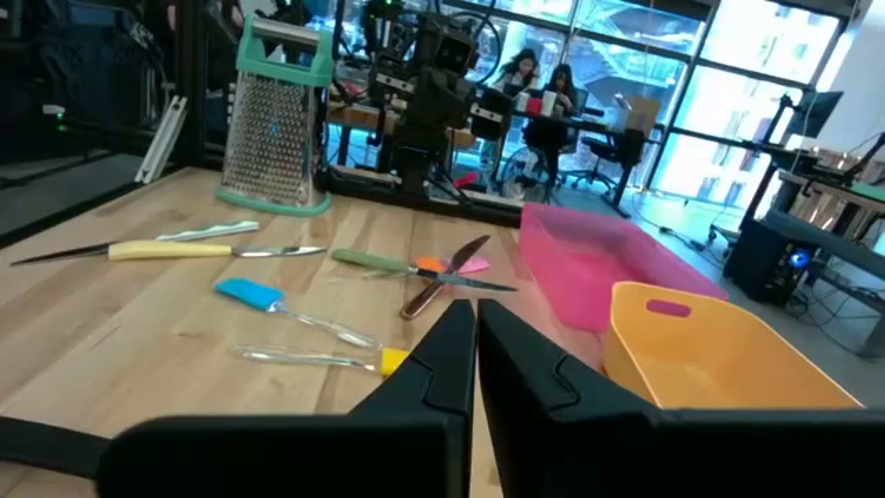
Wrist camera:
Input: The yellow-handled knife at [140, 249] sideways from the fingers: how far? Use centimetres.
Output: left 30.4 centimetres
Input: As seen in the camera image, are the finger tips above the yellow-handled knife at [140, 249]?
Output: no
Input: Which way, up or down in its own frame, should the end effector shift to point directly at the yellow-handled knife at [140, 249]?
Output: down
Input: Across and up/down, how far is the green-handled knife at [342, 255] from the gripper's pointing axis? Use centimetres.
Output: left 12.6 centimetres, then down 14.1 centimetres
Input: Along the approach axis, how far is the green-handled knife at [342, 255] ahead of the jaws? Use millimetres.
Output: 399 millimetres
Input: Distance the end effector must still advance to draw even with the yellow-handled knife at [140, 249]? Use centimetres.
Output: 31.2 centimetres
